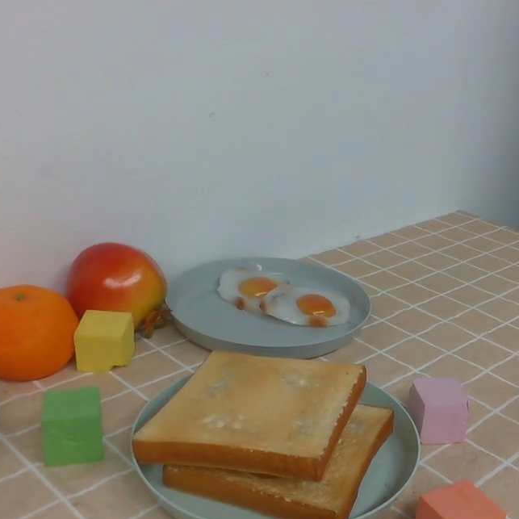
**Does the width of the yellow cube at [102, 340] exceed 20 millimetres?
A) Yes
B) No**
A

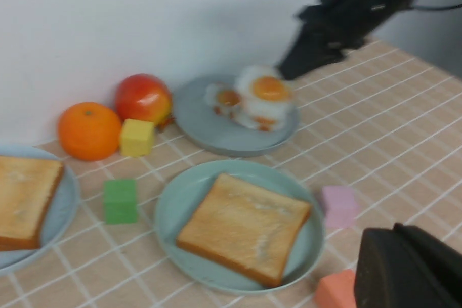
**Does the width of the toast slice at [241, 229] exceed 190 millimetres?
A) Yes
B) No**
B

